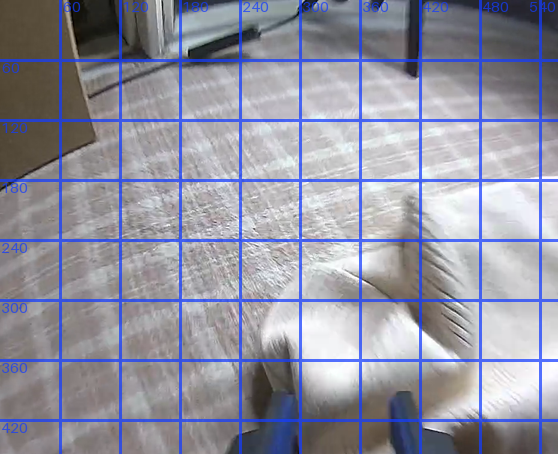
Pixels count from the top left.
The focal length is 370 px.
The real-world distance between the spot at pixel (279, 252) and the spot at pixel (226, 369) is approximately 67 mm.
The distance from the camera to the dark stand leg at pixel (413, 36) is 326 mm.
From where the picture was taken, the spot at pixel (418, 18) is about 322 mm away.
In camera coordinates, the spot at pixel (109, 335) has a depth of 166 mm.
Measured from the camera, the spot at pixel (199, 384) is 155 mm away.
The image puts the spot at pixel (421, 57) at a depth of 345 mm.
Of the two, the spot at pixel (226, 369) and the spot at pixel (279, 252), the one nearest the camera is the spot at pixel (226, 369).
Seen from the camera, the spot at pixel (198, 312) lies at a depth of 175 mm.
